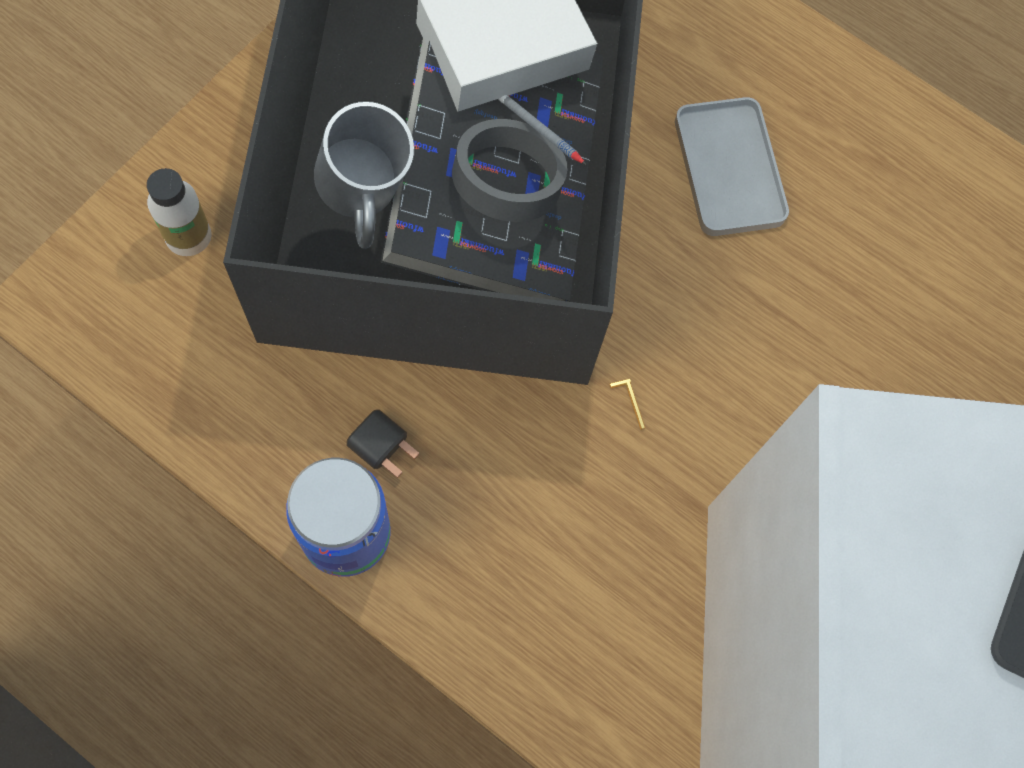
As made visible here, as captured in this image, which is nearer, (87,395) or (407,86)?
(87,395)

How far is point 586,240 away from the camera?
1.112 m

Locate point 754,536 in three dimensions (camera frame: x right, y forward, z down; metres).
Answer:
(0.175, 0.856, 0.110)

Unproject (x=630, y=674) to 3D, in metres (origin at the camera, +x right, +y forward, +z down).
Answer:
(0.099, 0.986, 0.242)

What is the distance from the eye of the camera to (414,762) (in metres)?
1.559

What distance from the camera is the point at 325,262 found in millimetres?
1091

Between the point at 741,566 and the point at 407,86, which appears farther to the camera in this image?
the point at 407,86

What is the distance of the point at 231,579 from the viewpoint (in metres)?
1.624

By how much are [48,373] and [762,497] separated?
2.059 ft

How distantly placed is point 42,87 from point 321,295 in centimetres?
115.5

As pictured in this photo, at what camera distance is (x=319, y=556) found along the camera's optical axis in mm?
921

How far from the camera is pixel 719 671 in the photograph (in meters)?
0.928

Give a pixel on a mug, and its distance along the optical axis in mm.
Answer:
[364,160], 1006 mm

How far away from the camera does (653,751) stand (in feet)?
3.173

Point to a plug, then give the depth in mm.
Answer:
(379, 441), 1020 mm

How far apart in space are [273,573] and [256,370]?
64.3 cm

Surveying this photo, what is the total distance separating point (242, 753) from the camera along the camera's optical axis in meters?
1.551

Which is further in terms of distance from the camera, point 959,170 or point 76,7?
point 76,7

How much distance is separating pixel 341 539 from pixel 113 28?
132.1 centimetres
